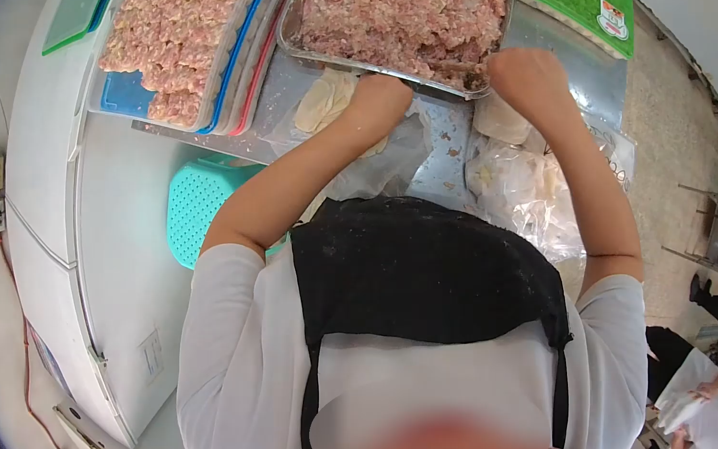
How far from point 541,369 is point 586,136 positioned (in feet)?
0.762

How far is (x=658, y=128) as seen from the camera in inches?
40.45

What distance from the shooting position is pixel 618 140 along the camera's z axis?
1.113 feet

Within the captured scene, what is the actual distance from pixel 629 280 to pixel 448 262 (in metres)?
0.215

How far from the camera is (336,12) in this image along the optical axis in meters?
0.343

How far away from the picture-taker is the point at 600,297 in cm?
21.3

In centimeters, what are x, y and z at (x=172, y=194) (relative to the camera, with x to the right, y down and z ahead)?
(-56.3, -8.1, 75.6)

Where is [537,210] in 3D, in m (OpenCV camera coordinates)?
(0.272, -0.020, 0.393)

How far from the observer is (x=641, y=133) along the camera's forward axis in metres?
1.077

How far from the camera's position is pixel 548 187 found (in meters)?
0.398

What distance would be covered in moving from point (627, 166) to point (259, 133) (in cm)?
63.9

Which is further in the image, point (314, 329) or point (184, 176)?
point (184, 176)

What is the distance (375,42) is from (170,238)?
79.6 cm

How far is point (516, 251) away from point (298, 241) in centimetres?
18.6

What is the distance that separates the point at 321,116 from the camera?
40.4 centimetres

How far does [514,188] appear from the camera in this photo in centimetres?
39.3

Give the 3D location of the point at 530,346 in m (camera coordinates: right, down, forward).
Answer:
(0.126, 0.095, 0.183)

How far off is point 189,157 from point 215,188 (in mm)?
153

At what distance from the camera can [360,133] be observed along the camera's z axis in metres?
0.330
